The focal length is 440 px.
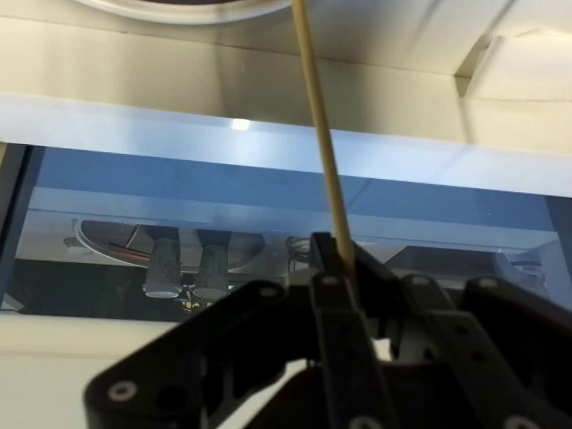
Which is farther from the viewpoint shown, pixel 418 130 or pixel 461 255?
pixel 461 255

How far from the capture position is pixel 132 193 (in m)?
0.654

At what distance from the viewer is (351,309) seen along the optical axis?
109mm

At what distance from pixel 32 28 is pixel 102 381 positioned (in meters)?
0.519

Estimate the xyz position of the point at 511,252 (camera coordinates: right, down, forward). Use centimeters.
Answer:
(41.3, 7.1, 83.5)

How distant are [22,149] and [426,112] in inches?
20.77

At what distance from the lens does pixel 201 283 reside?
88.6 centimetres

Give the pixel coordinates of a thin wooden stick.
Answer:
(321, 119)

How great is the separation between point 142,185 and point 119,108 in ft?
0.649

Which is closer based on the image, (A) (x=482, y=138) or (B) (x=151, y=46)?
(B) (x=151, y=46)

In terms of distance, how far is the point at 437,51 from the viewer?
20.68 inches

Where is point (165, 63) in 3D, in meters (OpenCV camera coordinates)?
(-0.137, -0.172, 0.489)

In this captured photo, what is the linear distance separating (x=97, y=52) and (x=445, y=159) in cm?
43.0

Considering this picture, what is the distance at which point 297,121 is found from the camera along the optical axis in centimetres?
49.6

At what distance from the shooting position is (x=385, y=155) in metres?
0.547

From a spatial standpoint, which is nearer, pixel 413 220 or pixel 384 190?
pixel 384 190

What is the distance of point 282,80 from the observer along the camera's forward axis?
51.4cm

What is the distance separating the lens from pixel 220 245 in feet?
2.863
